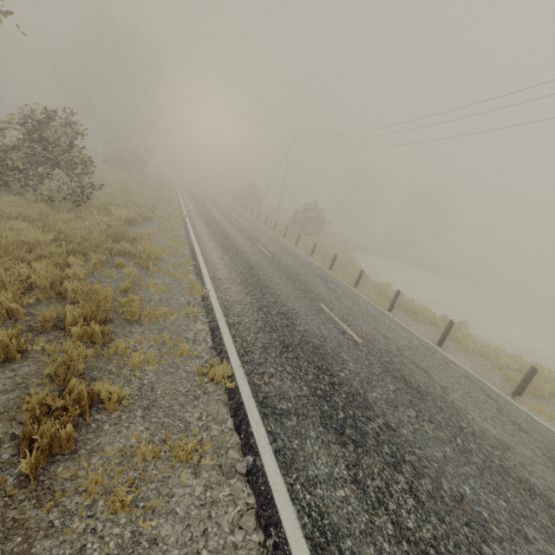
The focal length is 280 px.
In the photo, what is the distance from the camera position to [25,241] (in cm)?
674

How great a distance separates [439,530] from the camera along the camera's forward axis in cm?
313

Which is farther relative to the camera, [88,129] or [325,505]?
[88,129]

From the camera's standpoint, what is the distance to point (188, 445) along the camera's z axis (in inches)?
125

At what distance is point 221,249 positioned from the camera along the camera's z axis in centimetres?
1215

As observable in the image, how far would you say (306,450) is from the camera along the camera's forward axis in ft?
12.0

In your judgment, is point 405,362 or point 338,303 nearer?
point 405,362

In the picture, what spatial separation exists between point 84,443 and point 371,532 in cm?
322

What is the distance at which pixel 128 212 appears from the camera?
477 inches

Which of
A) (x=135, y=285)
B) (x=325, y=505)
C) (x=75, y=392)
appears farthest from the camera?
(x=135, y=285)

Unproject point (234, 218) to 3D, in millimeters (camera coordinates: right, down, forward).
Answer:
(-3601, -4984, 23281)

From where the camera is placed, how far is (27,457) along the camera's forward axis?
2496 millimetres

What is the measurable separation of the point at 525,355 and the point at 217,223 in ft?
60.4

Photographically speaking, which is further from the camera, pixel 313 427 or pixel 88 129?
pixel 88 129

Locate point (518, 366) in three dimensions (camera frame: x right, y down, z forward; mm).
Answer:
(8509, 3143, 9812)

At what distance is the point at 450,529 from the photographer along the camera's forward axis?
317 centimetres

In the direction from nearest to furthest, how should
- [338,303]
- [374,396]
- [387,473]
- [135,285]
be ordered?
[387,473], [374,396], [135,285], [338,303]

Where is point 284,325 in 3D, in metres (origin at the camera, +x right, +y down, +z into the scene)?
(0.16, 1.19, 6.86)

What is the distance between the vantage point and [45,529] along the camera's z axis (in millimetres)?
2312

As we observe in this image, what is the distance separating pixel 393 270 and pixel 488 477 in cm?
2814

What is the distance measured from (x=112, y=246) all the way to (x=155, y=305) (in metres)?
3.54

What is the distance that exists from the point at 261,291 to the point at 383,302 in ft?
22.7
